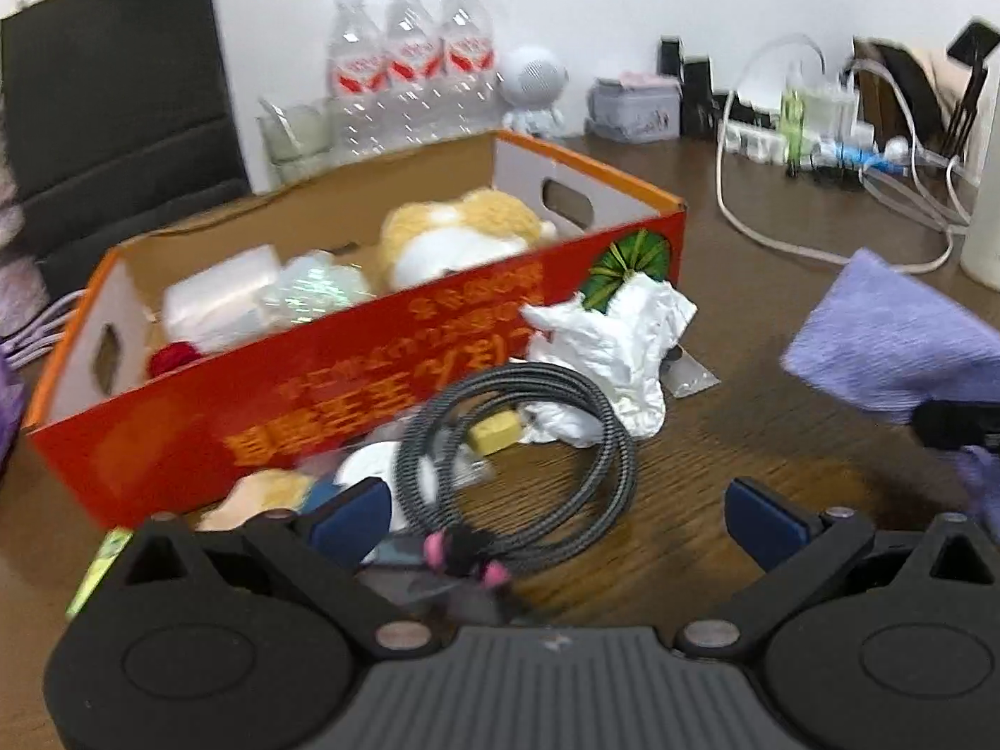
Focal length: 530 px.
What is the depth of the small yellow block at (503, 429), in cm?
22.7
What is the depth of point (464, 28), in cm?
50.7
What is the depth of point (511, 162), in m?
0.406
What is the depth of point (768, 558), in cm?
10.9
